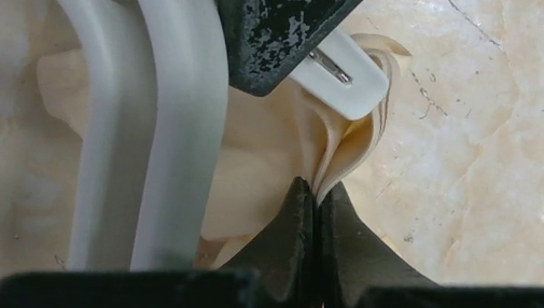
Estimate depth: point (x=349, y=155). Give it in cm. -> 13.5cm
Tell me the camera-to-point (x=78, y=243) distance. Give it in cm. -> 8.0cm
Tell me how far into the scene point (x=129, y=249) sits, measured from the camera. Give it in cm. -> 8.0cm
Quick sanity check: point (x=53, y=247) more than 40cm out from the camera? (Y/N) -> N
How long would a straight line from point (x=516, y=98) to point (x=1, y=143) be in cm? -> 22.3cm
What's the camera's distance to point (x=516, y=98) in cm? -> 20.6cm
